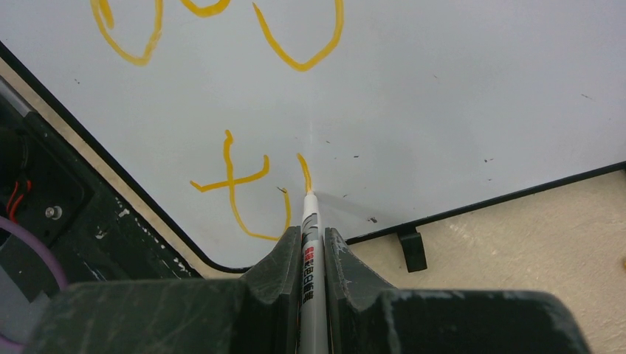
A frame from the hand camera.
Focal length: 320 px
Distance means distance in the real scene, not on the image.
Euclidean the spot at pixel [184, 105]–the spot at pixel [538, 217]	0.228 metres
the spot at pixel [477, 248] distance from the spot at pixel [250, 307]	0.220 metres
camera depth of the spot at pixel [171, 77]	0.148 metres
